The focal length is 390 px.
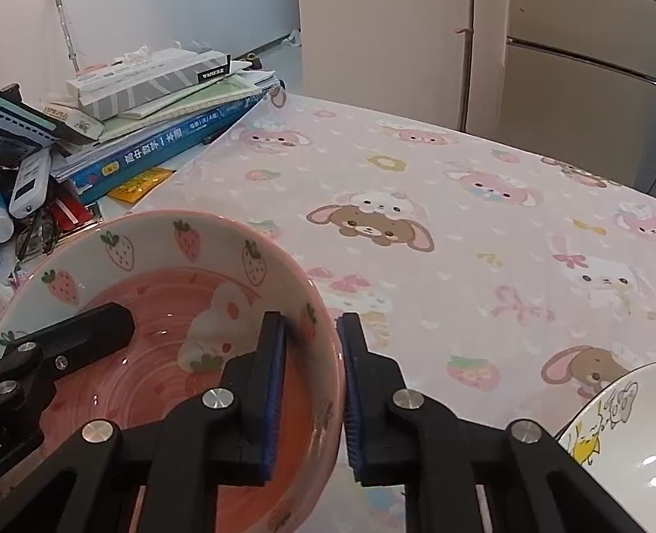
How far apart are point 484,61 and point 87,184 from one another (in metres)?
1.392

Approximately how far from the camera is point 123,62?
0.414 metres

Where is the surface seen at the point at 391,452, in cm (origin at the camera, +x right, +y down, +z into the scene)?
(1.3, 3.8, 7.3)

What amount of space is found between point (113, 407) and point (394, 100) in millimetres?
1747

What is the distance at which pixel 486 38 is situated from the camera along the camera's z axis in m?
1.197

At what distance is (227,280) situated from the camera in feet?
0.457

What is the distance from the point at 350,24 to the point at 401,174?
148.9 cm

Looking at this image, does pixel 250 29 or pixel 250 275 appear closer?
pixel 250 275

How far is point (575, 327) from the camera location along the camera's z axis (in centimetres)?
21.8

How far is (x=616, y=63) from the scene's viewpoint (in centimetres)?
77.5

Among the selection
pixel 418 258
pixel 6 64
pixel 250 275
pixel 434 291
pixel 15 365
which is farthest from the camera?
pixel 6 64

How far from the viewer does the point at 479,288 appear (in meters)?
0.248

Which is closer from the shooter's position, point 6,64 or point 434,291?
point 434,291

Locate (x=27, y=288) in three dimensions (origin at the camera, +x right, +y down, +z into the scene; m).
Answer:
(-0.111, 0.012, 0.115)

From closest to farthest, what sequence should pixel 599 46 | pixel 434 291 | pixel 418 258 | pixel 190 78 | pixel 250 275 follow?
pixel 250 275 < pixel 434 291 < pixel 418 258 < pixel 190 78 < pixel 599 46

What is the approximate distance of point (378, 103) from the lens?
1.690 metres

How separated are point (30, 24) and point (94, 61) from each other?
20.08 inches

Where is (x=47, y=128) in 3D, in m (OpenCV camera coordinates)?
(-0.270, -0.127, 0.290)

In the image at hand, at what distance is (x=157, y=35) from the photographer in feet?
6.985

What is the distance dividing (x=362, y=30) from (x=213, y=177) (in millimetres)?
1489

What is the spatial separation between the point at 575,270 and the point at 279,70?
312.4 centimetres

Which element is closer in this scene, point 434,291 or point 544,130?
point 434,291

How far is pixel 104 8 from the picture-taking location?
1.667m
